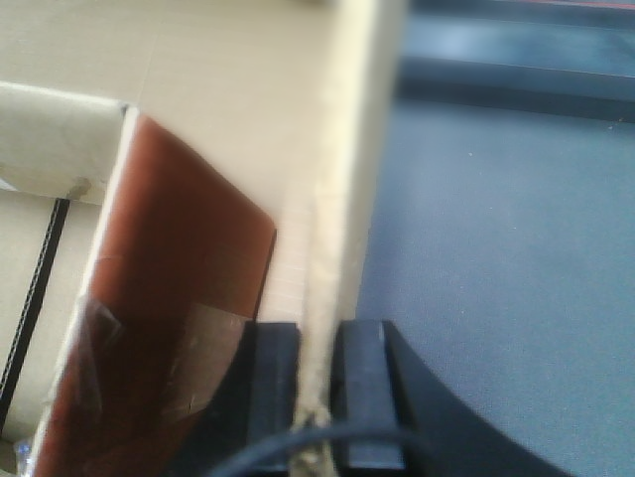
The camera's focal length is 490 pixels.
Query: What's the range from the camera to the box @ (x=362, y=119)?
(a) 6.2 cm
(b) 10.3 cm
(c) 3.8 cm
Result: b
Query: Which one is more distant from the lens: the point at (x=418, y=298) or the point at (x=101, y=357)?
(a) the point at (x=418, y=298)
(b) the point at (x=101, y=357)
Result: a
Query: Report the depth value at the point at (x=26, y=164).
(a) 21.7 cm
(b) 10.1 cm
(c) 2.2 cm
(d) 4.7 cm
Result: a
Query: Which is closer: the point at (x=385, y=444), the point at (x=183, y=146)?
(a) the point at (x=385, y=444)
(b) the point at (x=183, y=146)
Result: a
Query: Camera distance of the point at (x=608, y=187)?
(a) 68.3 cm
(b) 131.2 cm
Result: a
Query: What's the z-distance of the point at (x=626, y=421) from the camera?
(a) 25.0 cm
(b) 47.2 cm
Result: b
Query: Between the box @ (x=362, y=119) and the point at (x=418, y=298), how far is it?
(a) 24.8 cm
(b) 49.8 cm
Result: b
